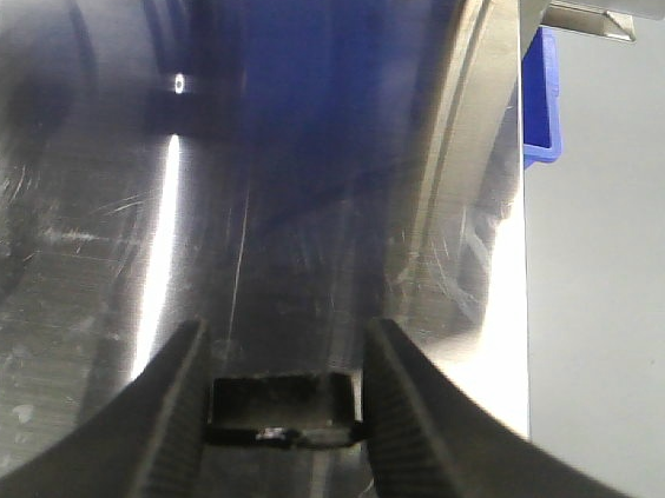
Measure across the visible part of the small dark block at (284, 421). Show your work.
Physical size ≈ 1.2 cm
Endpoints: (282, 375), (286, 448)
Size in the image = √((286 - 282)² + (448 - 375)²) = 73 px
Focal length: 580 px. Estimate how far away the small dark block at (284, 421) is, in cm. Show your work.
Distance = focal length · physical size / size in the image = 580 · 1.2 / 73 = 9.5 cm
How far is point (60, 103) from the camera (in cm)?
41.7
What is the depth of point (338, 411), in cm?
10.1
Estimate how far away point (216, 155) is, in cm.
39.5
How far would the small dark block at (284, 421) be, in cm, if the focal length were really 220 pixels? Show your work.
Distance = focal length · physical size / size in the image = 220 · 1.2 / 73 = 3.6 cm
